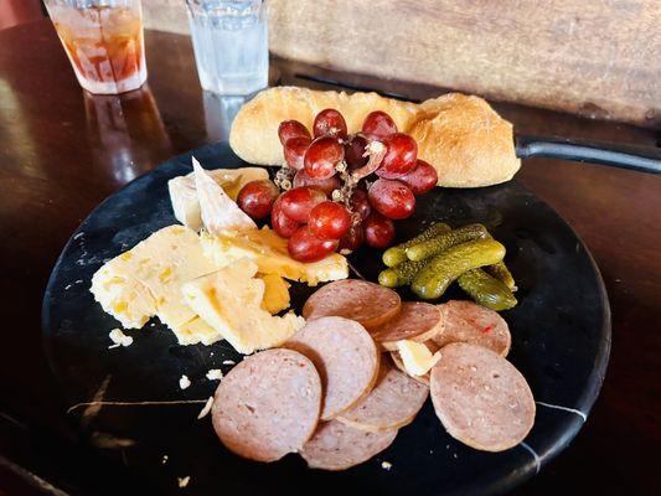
Measure the width of the summer sausage slice near (268, 404) from the image. Answer in inches. No need to be exact. -> 2
how long the pickle near (455, 265) is? Answer in inches. No need to be exact. -> 2
Estimate the camera's range to the red grape near (309, 246). Answer in inches. No need to be exact. -> 17
